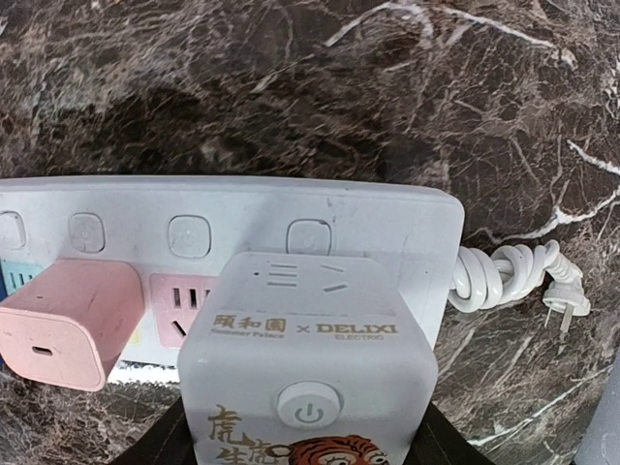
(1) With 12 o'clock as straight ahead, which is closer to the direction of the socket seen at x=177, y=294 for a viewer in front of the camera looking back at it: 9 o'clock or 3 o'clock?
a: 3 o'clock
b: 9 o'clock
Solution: a
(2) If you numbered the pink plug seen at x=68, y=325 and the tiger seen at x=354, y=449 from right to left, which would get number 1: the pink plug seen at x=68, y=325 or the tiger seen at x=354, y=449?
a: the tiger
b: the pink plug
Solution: a
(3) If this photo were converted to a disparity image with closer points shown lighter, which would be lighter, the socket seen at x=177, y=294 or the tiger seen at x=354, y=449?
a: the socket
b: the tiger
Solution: b
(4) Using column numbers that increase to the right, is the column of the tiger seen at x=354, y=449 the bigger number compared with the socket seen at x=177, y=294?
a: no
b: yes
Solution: b
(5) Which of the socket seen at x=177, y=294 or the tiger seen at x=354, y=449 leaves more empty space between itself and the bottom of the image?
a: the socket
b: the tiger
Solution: a
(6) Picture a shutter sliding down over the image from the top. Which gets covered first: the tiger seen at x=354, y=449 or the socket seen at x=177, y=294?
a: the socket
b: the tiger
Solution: a
